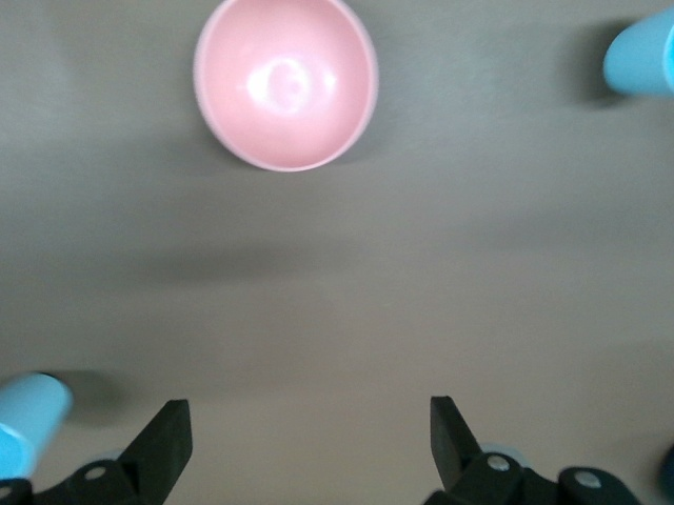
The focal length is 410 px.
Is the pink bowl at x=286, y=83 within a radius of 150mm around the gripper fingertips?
nope
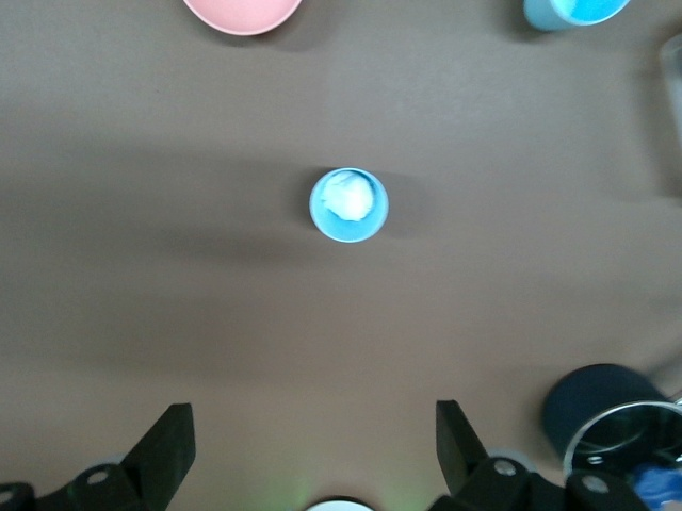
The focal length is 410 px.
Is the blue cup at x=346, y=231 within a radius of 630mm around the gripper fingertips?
yep
